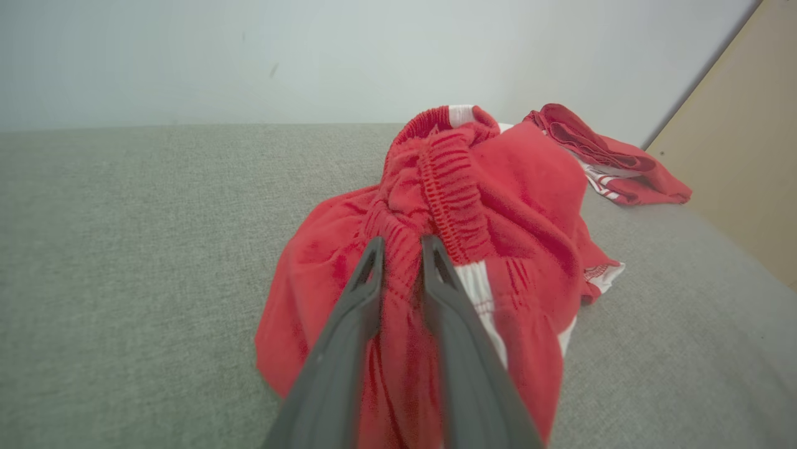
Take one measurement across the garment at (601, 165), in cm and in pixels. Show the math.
True size ≈ 5.6 cm
Endpoints: (591, 185), (616, 141)
Size in the image = √((616 - 591)² + (185 - 141)²) = 51 px
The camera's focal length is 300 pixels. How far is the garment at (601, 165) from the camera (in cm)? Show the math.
Depth = focal length × true size / size in the image = 300 × 5.6 / 51 = 32.9 cm
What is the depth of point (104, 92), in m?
0.313
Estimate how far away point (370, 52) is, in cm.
42.1
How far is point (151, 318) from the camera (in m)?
0.115
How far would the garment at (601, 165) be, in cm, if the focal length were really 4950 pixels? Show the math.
Depth = focal length × true size / size in the image = 4950 × 5.6 / 51 = 543.5 cm
